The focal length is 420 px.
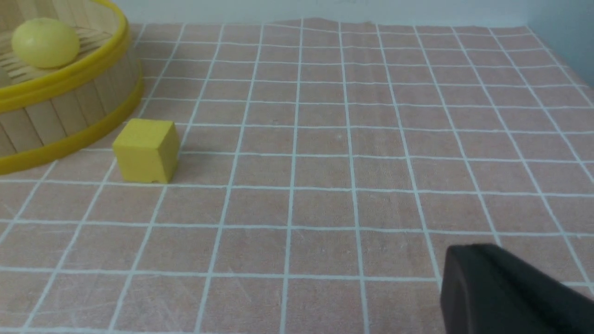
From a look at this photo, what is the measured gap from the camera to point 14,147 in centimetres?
32.1

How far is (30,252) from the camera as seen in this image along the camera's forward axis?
0.280m

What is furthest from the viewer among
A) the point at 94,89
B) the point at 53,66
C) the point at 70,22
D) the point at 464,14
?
the point at 464,14

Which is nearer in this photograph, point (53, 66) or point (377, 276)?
point (377, 276)

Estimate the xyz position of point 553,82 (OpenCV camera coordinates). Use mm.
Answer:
(258, -96, 440)

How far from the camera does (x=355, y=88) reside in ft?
1.422

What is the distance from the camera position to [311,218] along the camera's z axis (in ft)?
0.990

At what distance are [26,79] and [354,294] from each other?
0.346 metres

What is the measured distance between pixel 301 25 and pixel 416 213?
1.119ft

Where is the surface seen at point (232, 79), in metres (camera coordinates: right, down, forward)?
(-0.078, -0.101, 0.448)

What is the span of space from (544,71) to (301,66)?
0.863 feet

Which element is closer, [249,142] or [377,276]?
[377,276]

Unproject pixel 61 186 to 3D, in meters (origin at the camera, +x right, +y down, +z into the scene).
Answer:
(-0.188, 0.009, 0.325)

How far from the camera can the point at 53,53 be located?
38.4 centimetres

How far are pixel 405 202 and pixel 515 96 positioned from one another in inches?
7.81

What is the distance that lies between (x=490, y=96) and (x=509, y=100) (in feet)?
0.058

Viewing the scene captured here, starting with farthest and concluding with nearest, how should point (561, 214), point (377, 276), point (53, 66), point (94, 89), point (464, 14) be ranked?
1. point (464, 14)
2. point (53, 66)
3. point (94, 89)
4. point (561, 214)
5. point (377, 276)

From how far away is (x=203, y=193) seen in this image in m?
0.321

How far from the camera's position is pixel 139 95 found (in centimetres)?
41.3

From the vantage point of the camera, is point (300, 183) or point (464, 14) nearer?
point (300, 183)

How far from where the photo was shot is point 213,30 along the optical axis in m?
0.539

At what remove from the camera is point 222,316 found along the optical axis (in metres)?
0.246

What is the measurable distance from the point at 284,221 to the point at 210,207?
5.6cm
